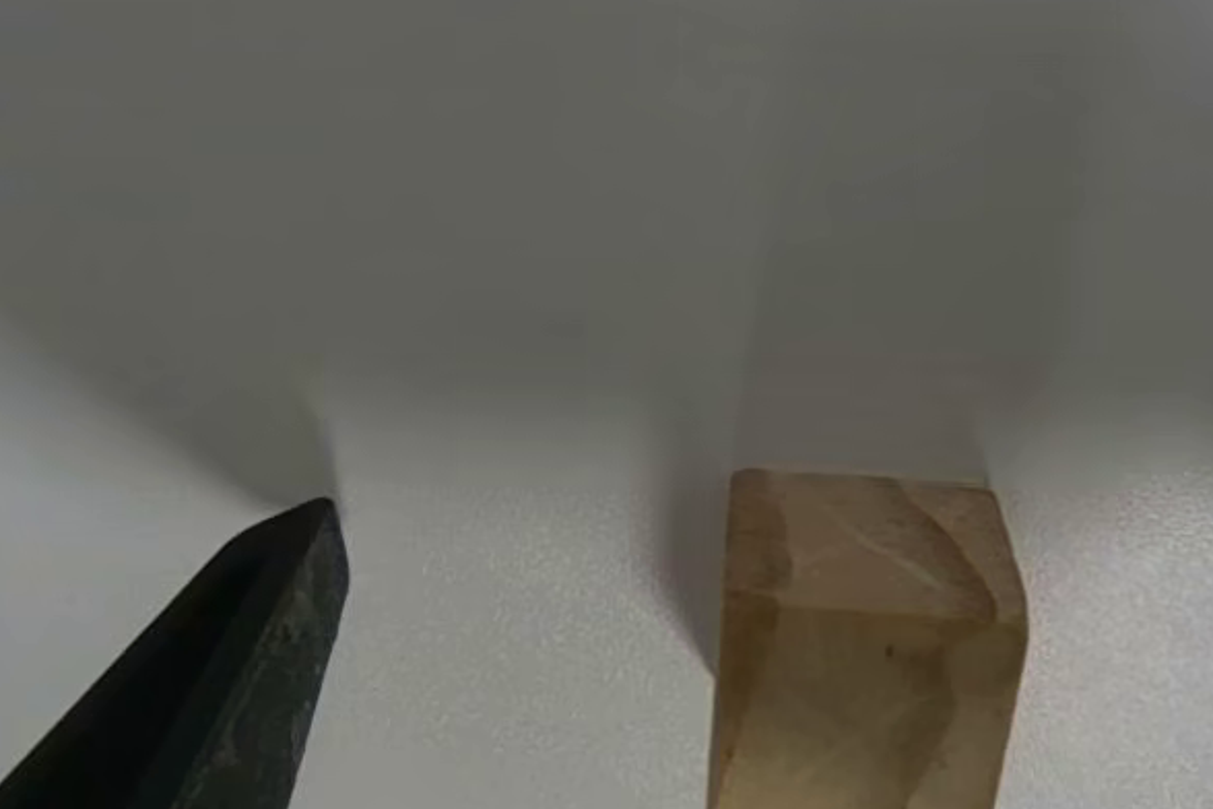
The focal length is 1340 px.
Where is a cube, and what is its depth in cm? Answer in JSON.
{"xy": [863, 671], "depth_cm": 11.0}
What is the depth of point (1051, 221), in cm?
11.8
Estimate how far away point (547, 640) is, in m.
0.142
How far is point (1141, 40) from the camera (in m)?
0.110
